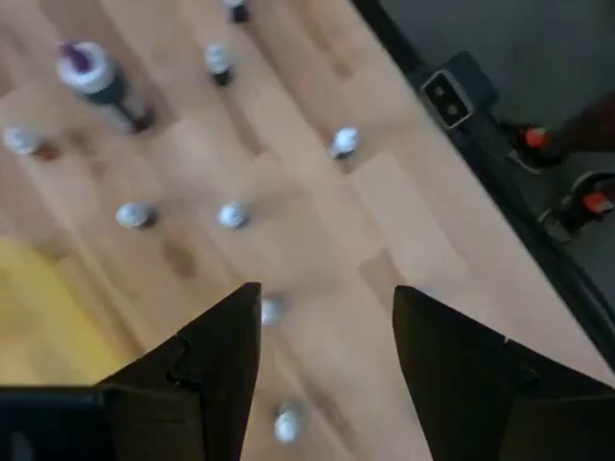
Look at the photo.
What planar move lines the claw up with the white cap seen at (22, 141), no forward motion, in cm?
21.9 cm left, 1.6 cm up

